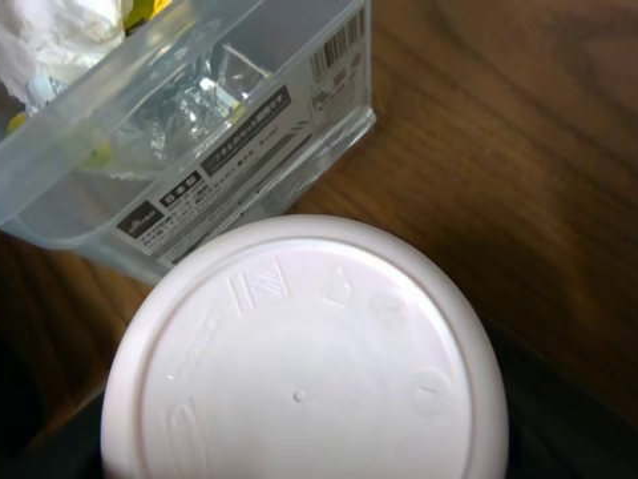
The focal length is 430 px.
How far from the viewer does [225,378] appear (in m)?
0.068

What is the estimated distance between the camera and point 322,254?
72 mm

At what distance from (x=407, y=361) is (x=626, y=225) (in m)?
0.124

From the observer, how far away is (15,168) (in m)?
0.068

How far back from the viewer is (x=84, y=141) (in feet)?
0.249

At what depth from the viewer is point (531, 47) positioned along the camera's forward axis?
18.1 cm

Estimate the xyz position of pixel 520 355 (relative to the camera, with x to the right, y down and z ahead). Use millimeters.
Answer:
(64, 37, 136)

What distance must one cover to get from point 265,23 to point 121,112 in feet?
0.141

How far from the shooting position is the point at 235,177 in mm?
124

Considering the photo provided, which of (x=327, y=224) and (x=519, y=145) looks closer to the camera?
(x=327, y=224)

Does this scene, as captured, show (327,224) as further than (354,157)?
No

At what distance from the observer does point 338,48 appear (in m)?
0.119

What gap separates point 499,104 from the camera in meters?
0.172

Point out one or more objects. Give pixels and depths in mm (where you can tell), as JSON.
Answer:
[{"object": "clear tub", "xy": [295, 120]}, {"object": "white cup", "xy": [303, 361], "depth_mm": 68}]

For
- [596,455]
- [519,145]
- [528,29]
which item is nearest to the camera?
[596,455]

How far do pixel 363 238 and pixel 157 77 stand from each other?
51mm

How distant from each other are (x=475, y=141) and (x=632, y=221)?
60 mm

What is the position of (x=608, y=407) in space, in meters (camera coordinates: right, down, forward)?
(0.086, 0.050, 0.127)
